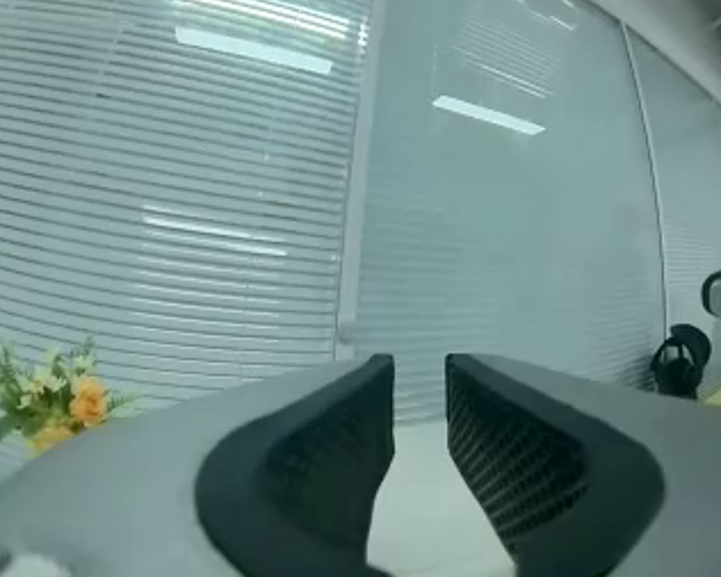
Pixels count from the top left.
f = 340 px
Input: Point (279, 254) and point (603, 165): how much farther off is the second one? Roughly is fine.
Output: Close to 0.24 meters.
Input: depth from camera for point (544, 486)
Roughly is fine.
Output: I'd estimate 0.07 meters.
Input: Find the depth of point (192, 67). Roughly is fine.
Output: 0.53 meters.
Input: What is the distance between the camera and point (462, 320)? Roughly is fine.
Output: Depth: 0.69 meters.
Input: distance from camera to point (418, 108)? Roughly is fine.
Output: Roughly 0.65 meters from the viewpoint.
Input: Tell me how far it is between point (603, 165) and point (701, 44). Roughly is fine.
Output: Approximately 1.93 meters.
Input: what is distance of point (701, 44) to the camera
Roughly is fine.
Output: It's about 1.21 meters away.
